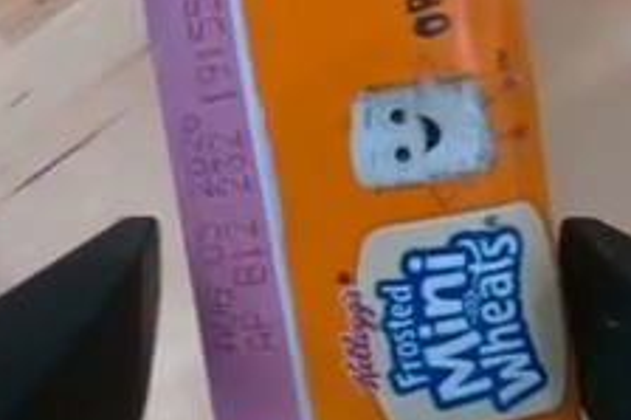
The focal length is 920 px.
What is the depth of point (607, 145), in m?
0.21
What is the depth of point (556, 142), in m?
0.21
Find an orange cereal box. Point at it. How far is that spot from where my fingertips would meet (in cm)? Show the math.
Where the fingertips would meet: at (372, 263), depth ≈ 11.0 cm
Orange cereal box: at (350, 97), depth ≈ 9.4 cm
Forward = object depth − fingertip depth = 9.4 − 11.0 = -1.6 cm
Right of the fingertips ≈ -0.4 cm
Down from the fingertips ≈ -2.0 cm
Total distance = √(forward² + right² + down²) = √((-1.6)² + (-0.4)² + (-2.0)²) = 2.6 cm
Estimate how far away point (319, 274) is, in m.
0.10
